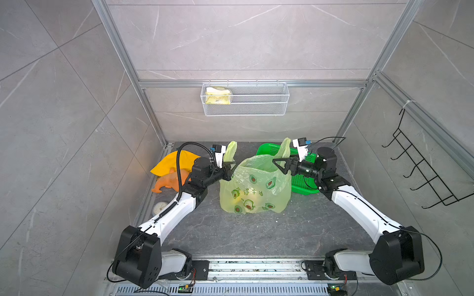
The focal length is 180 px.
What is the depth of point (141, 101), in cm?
98.7
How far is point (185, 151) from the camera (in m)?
1.133
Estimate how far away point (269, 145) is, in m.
1.080
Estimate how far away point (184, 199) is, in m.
0.563
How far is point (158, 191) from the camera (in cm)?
98.6
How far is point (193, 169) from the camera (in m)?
0.613
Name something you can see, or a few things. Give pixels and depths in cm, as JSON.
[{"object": "yellow packet in basket", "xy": [219, 97], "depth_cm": 88.4}]
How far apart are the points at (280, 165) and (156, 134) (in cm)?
86.3
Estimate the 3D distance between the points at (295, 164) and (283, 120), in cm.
52.5
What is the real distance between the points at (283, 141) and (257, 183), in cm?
21.5
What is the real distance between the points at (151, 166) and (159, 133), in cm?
22.8
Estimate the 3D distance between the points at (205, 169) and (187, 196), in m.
0.107
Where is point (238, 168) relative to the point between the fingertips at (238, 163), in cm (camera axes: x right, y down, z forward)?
0.1, 2.4, -0.8
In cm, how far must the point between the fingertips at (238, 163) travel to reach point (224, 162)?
7.9
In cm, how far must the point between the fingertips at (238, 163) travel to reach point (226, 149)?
10.4
